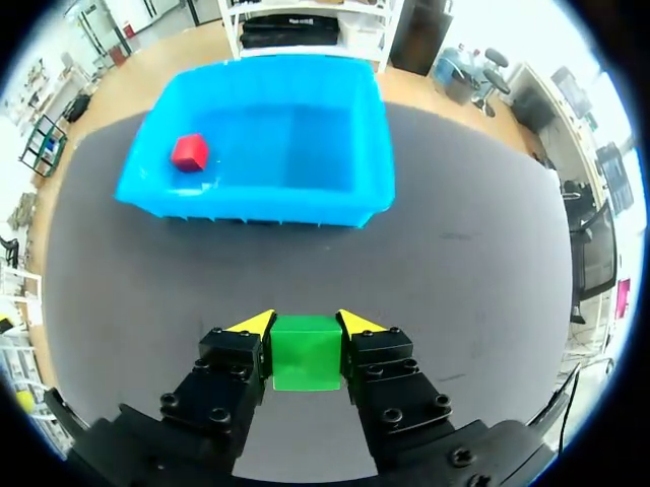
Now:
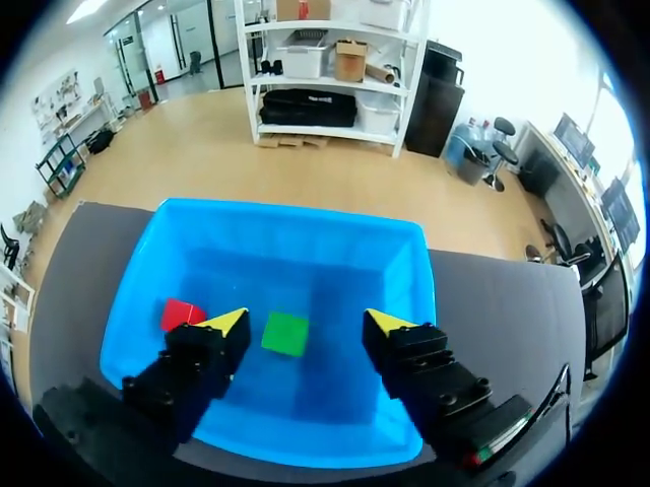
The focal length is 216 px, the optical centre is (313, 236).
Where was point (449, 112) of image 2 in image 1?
[436, 35]
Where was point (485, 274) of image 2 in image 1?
[447, 131]
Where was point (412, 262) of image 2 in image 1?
[362, 85]
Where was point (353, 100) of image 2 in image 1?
[336, 21]
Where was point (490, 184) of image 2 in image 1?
[480, 108]
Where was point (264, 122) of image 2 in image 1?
[245, 46]
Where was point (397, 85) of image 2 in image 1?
[381, 7]
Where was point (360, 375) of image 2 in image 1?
[333, 181]
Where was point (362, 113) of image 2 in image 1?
[345, 32]
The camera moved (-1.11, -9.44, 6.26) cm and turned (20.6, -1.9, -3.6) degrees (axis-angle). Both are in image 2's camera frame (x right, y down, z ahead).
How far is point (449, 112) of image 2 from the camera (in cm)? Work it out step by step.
Match in image 1: (436, 35)
Lens distortion: too large to triangulate
Depth ≈ 116.6 cm
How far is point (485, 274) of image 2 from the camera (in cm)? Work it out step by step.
Match in image 1: (447, 131)
Lens distortion: too large to triangulate
Depth ≈ 20.3 cm
